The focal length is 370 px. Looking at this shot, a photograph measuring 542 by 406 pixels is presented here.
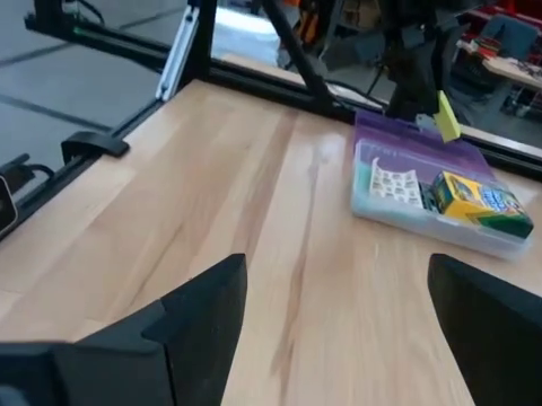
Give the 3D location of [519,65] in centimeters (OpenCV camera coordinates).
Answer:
(156.4, -86.4, 216.1)

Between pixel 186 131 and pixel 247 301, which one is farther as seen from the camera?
pixel 186 131

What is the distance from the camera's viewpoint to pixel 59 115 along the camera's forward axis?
194.8cm

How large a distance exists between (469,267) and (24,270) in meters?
0.293

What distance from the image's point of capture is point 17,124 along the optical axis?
1.817 meters

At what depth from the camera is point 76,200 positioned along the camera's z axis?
34.0 cm

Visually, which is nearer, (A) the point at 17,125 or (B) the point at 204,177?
(B) the point at 204,177

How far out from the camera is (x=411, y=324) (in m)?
0.302

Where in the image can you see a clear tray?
(435,219)

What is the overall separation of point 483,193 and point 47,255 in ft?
1.448

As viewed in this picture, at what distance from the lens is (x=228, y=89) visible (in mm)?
616

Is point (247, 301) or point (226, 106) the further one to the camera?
point (226, 106)

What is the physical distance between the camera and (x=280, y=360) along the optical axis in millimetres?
256

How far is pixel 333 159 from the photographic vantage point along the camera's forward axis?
50.2 centimetres

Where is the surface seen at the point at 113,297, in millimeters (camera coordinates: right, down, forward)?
(-112, 67, 271)

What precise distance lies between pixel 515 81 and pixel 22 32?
127.21 inches

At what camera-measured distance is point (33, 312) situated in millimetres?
250

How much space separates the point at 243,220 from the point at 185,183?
0.078 m
